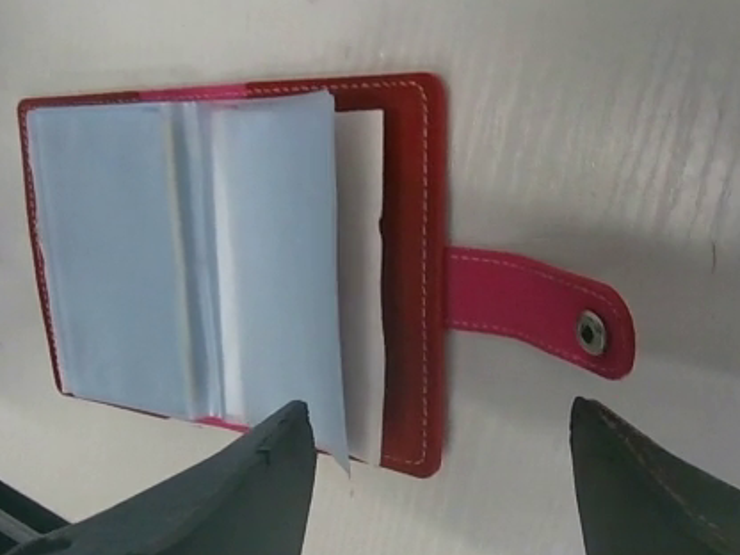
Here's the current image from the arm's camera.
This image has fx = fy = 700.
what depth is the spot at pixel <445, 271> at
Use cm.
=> 17.7 cm, roughly.
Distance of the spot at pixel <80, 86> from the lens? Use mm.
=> I'd say 237 mm.
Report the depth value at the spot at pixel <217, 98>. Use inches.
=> About 8.2 in from the camera.
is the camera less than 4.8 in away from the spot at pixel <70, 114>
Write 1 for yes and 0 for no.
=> 0
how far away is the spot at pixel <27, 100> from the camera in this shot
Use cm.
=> 25.0 cm, roughly.
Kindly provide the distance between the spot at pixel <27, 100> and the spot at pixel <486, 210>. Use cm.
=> I'd say 16.9 cm.
